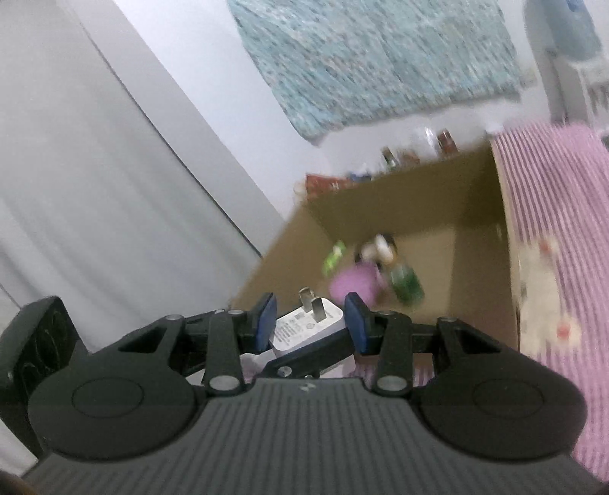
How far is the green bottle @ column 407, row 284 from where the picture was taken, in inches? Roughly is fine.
I'd say 13 inches.
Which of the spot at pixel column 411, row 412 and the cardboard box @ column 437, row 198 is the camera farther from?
The cardboard box @ column 437, row 198 is deeper.
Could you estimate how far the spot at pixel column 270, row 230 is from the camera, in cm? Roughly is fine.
Roughly 127 centimetres from the viewpoint.
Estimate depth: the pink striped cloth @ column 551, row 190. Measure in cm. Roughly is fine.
Looks like 30 centimetres.
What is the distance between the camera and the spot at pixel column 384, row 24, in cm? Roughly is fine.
Depth: 100 centimetres.
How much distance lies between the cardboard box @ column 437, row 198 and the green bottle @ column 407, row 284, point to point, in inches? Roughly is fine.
Around 5 inches, point to point.
